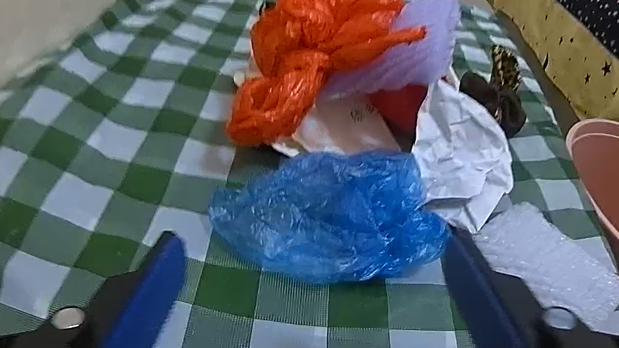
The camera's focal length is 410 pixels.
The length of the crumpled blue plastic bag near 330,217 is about 0.108 m.
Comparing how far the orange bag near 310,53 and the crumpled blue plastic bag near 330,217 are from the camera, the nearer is the crumpled blue plastic bag.
